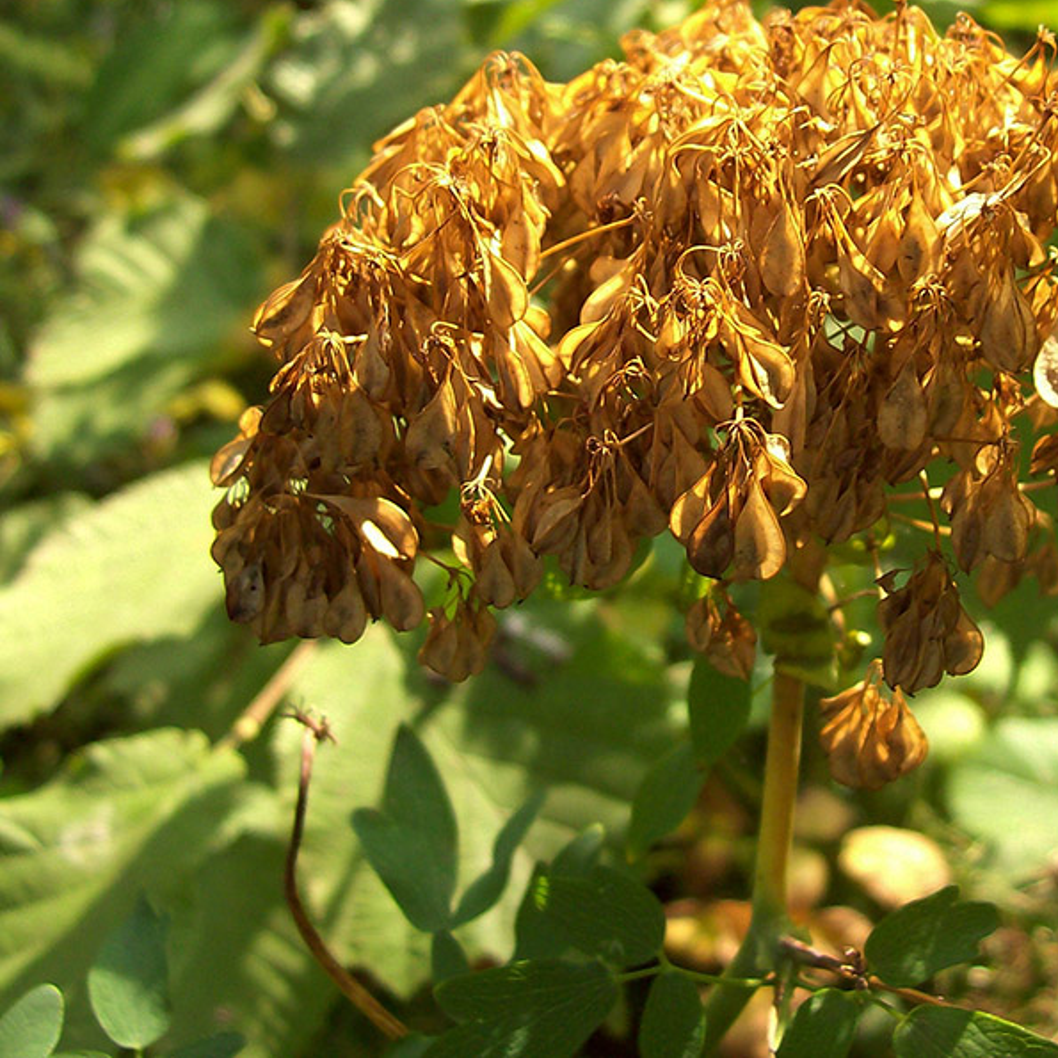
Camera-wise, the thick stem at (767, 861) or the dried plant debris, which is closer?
the dried plant debris
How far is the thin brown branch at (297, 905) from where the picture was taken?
~0.248 meters
